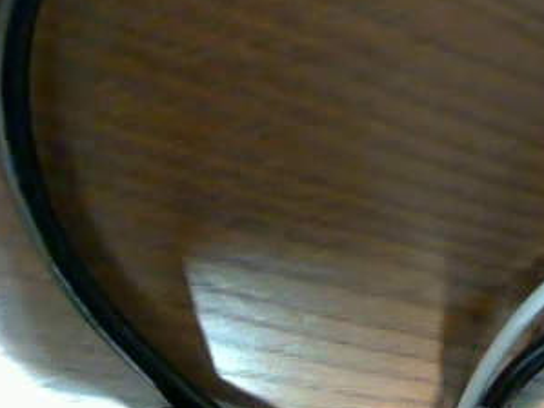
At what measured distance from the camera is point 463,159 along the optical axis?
87 millimetres

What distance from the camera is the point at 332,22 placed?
7.8 centimetres

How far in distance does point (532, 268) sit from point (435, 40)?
4.3 cm

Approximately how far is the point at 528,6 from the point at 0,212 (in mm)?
77

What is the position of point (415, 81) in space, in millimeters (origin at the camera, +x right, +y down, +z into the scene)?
(20, -17, 82)

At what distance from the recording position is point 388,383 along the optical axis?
10.1 cm

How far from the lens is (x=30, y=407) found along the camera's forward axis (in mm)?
93

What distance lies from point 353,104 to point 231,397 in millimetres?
52

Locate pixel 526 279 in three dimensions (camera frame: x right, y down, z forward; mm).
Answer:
(44, 13, 97)

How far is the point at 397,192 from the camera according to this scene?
0.289 ft

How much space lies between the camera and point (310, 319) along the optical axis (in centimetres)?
9.4

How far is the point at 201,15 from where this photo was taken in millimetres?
76

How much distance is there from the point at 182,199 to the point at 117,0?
26mm

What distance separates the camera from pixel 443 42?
0.265 ft

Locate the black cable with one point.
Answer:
(15, 164)
